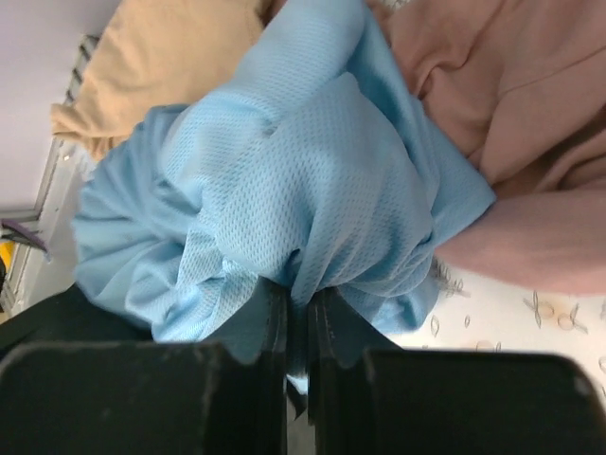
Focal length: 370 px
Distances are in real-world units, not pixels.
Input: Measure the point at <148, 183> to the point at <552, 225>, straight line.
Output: 6.7 inches
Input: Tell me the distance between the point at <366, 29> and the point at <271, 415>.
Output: 5.1 inches
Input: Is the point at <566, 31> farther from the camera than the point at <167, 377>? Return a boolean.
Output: true
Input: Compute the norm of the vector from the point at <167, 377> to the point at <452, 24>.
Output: 7.4 inches
